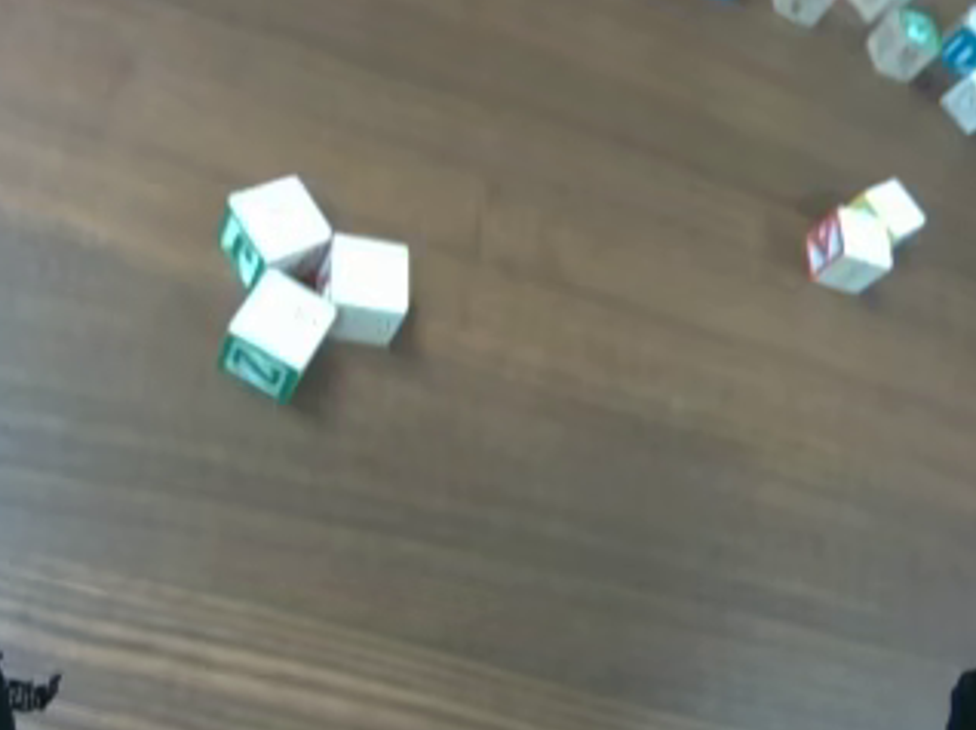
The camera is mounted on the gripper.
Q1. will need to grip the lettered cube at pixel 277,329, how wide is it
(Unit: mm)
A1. 29 mm

